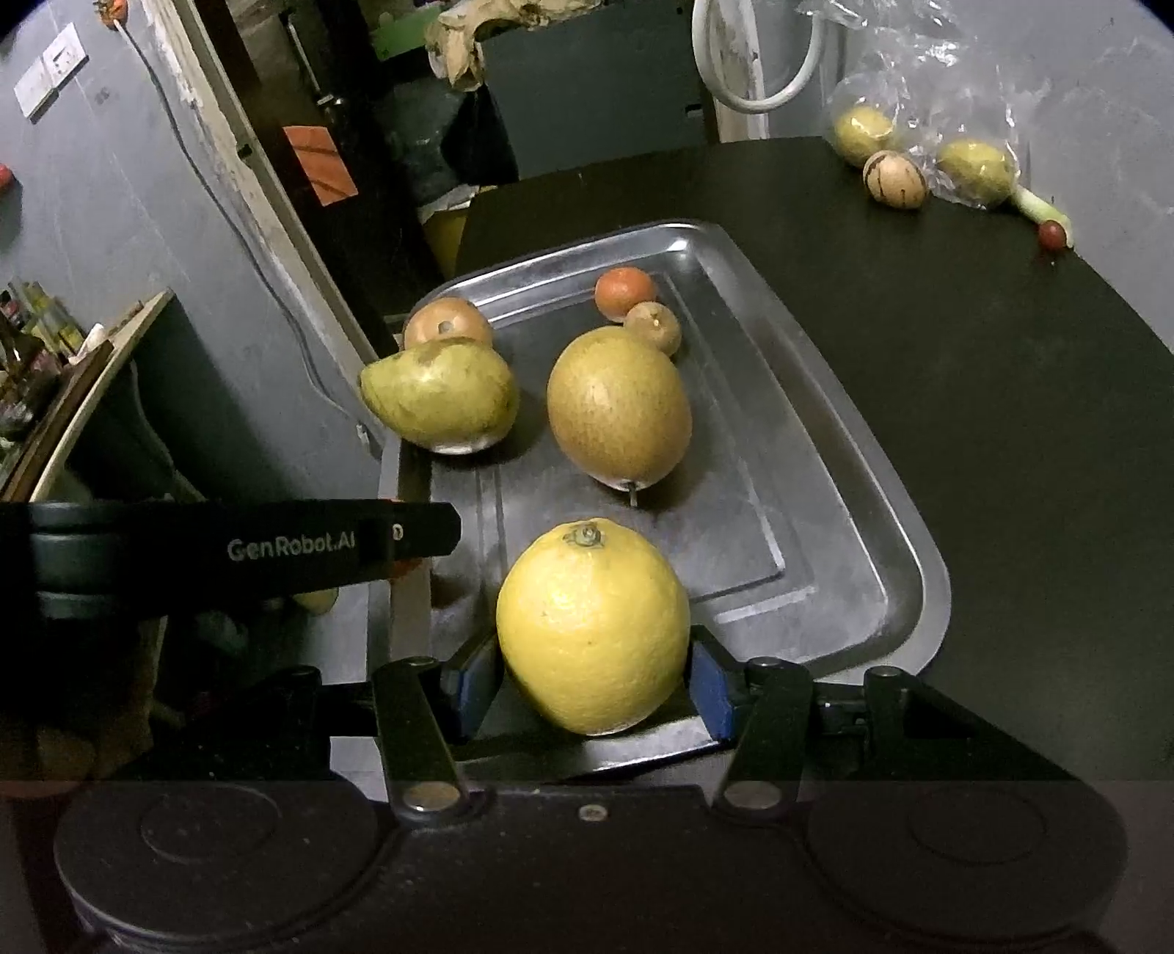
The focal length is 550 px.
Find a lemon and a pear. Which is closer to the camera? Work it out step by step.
Lemon: pixel (593, 624), depth ≈ 11.5 cm
Pear: pixel (618, 404), depth ≈ 19.0 cm
Comparison: 11.5 < 19.0
Answer: lemon
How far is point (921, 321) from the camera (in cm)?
25.0
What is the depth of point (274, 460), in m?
1.044
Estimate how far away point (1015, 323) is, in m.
0.236
